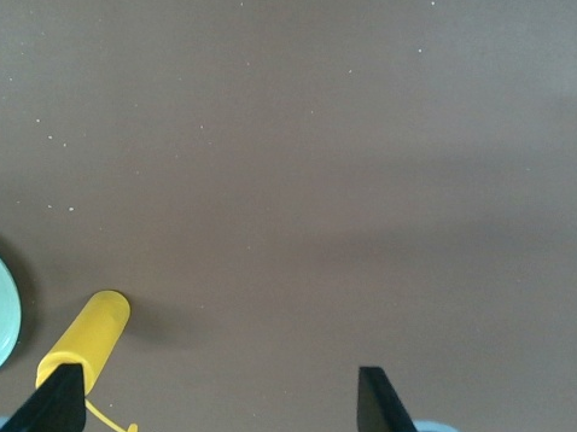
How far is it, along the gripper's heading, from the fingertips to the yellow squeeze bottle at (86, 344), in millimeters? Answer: The yellow squeeze bottle at (86, 344) is 237 mm ahead.
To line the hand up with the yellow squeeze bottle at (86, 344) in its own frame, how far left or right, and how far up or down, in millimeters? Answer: In the gripper's own frame, pointing the fingers straight at the yellow squeeze bottle at (86, 344) calls for a shift of 137 mm to the left and 89 mm down.
